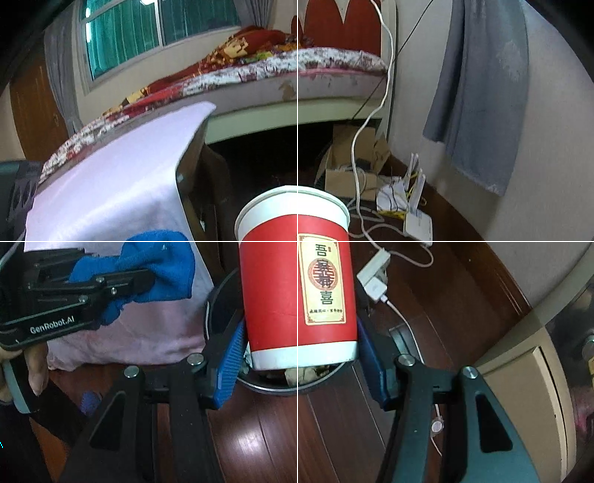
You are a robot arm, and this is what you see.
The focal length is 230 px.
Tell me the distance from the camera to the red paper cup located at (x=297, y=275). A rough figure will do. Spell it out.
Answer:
Nine centimetres
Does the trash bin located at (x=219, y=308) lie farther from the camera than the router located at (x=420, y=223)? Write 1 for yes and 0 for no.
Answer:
0
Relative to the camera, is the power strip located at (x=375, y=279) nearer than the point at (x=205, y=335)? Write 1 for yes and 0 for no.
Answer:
0
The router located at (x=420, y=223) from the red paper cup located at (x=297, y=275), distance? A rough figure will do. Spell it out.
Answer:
Seventy-five centimetres
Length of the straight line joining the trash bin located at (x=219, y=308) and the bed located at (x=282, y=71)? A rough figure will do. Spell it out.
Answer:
Seventy-seven centimetres
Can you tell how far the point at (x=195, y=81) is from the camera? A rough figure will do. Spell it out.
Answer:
Fifty-five centimetres
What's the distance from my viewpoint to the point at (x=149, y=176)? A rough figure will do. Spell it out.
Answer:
Twenty-one centimetres
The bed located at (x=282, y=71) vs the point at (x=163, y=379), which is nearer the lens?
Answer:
The point at (x=163, y=379)
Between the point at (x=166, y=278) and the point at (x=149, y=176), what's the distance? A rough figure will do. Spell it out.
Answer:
Fourteen centimetres
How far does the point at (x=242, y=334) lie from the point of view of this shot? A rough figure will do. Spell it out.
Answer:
Ten centimetres
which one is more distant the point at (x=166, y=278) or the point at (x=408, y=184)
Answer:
The point at (x=408, y=184)
